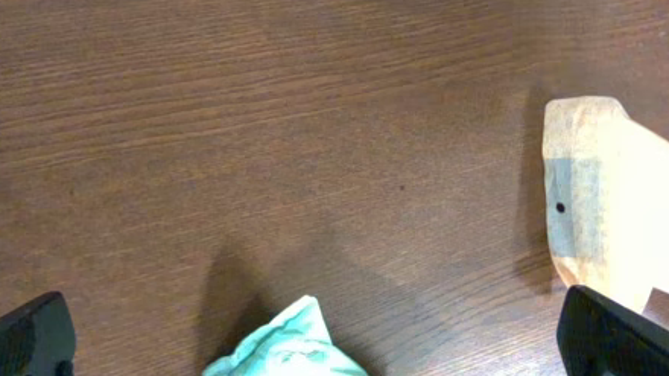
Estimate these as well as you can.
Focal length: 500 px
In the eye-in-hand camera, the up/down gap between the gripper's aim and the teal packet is 15 cm down.
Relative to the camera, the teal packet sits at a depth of 26 cm.
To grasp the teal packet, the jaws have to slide left.
